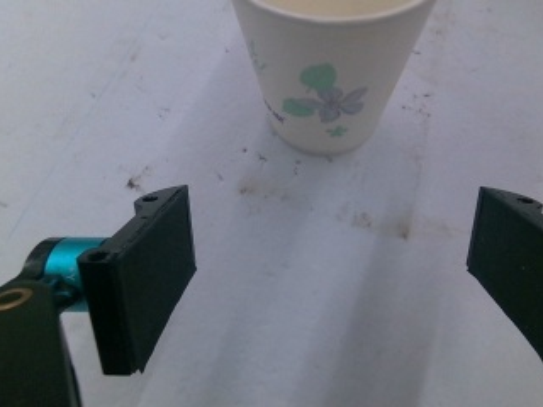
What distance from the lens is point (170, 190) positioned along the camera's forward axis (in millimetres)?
104

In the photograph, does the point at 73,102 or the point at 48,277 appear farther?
the point at 73,102

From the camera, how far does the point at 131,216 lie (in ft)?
0.53

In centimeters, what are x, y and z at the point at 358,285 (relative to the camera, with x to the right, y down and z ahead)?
(3.4, 3.2, 14.2)

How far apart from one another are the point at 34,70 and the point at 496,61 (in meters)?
0.24

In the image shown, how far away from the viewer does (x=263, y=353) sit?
0.444 feet

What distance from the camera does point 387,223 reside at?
0.493ft

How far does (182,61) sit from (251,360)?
0.491ft

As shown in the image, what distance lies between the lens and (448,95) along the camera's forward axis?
173mm

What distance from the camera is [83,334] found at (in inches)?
5.30

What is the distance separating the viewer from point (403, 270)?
0.467ft

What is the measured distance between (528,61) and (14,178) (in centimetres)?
25.5

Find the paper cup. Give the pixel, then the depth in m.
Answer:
(331, 72), 0.113 m

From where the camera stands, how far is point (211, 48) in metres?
0.20

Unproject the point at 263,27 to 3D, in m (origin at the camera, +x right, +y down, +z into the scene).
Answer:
(-0.002, -0.050, 0.105)

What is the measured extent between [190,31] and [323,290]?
15.6 cm

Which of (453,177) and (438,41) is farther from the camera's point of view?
(438,41)

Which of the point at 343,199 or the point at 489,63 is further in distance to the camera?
the point at 489,63
